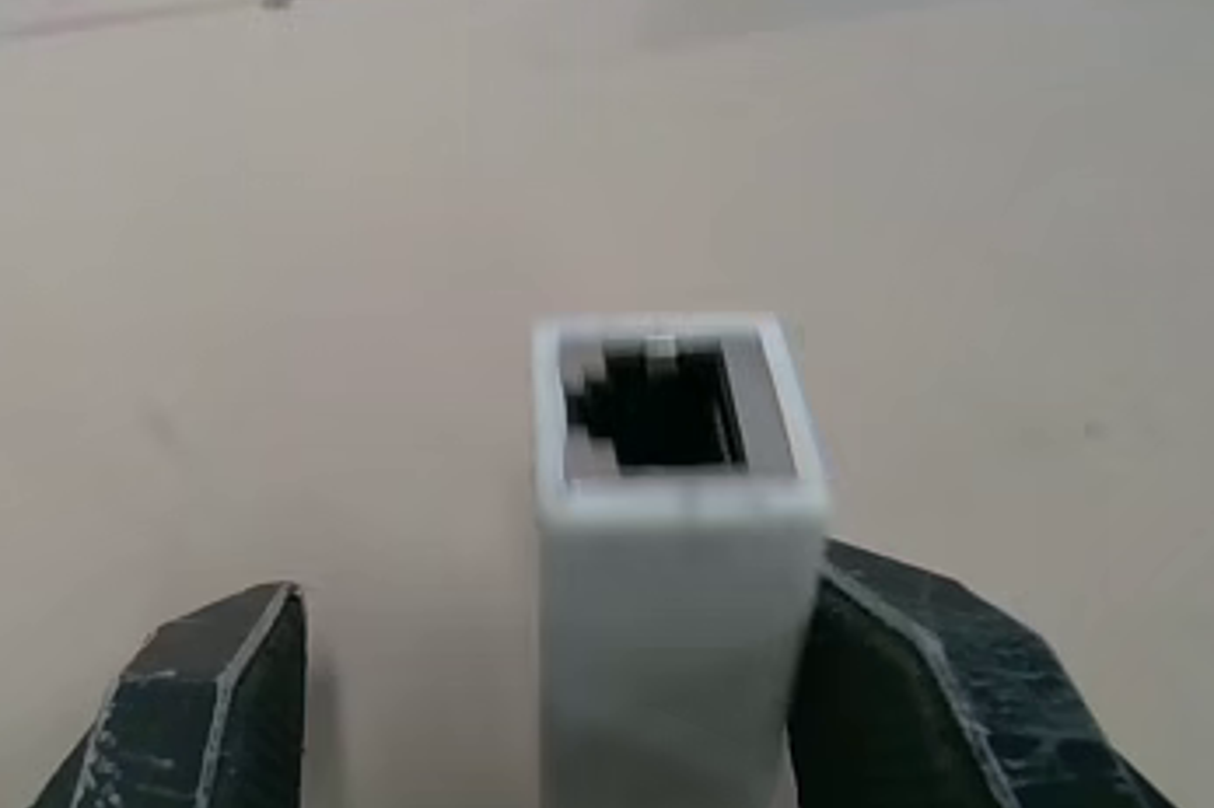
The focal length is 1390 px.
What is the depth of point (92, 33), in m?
0.218
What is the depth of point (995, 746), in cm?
6.9
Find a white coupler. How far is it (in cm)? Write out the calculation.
Pixel: (683, 571)
Edges: (539, 583), (815, 577)
Apparent size = √((815 − 539)² + (583 − 577)²) = 276 px
Actual size ≈ 1.7 cm
Depth = focal length × actual size / apparent size = 1390 × 1.7 / 276 = 8.6 cm
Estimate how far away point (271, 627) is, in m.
0.095
